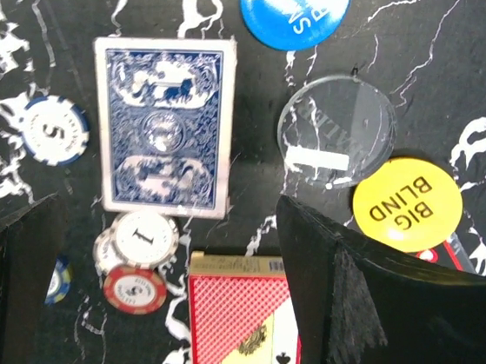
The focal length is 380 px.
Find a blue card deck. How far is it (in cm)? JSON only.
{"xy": [165, 77], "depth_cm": 17.6}
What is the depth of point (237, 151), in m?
0.205
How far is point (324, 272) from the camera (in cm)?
9.8
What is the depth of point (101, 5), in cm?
18.6
